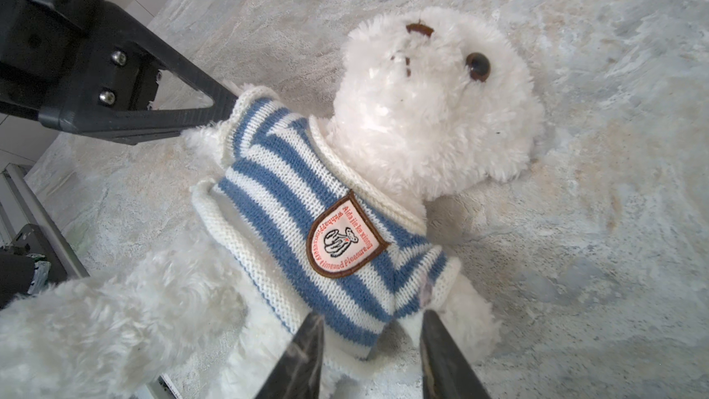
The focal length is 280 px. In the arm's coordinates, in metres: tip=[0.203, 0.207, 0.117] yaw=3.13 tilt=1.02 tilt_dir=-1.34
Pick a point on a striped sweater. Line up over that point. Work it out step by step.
Striped sweater: pixel (365, 271)
Where the gripper would land: (402, 329)
Offset right in the picture ≈ -0.011 m
Offset up in the picture ≈ 0.023 m
Picture right, in the arm's axes = (cos(yaw), sin(yaw)) = (cos(3.13), sin(3.13)) = (-1.000, 0.012)
Picture up, in the arm's axes = (-sin(yaw), cos(yaw)) = (-0.012, -1.000)
Move = offset right × picture right + offset up × picture up = -0.011 × (-1.000, 0.012) + 0.023 × (-0.012, -1.000) = (0.011, -0.023) m
New position = tip + move = (0.203, 0.207) + (0.011, -0.023) = (0.214, 0.184) m
Length of the move = √(0.011² + (-0.023)²) = 0.025 m
Lined up to begin with (within 0.02 m)? 0.025 ≥ 0.02, so no
